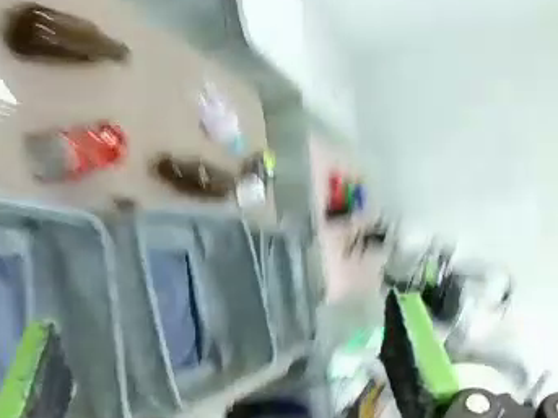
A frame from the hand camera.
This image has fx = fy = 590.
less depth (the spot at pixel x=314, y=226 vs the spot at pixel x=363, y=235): the spot at pixel x=314, y=226
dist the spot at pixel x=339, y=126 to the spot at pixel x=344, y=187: 0.28 m
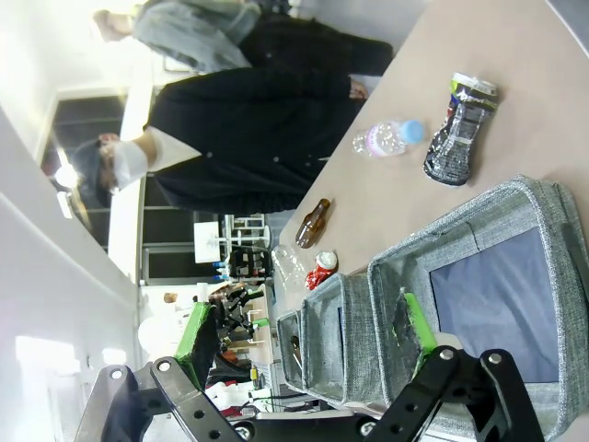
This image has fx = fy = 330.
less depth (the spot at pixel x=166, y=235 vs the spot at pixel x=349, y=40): the spot at pixel x=349, y=40
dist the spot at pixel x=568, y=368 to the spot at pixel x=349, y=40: 1.48 m
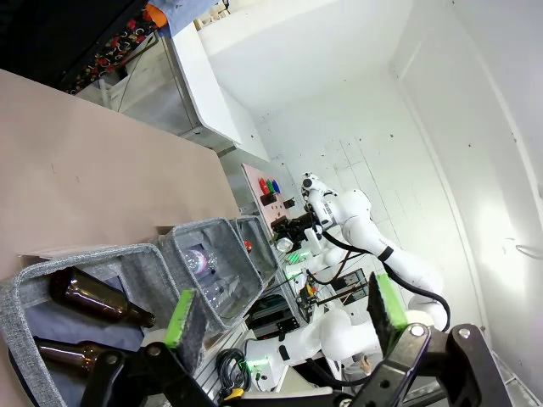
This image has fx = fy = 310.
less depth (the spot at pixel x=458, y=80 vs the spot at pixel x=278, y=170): the spot at pixel x=458, y=80
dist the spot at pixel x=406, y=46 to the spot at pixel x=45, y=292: 3.65 m
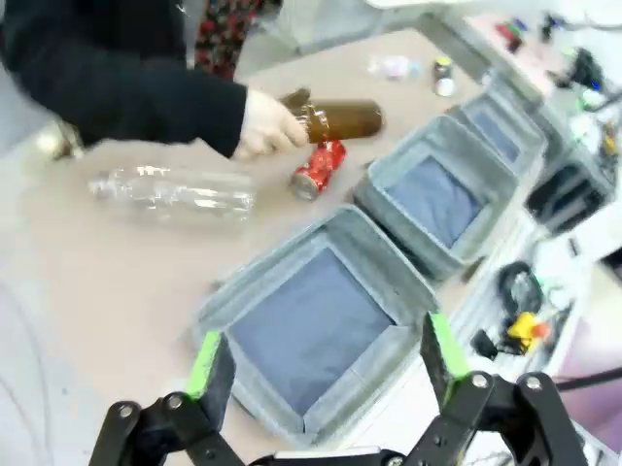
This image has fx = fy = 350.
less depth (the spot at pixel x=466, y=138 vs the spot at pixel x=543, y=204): the spot at pixel x=466, y=138
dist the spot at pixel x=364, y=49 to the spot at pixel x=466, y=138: 0.36 m
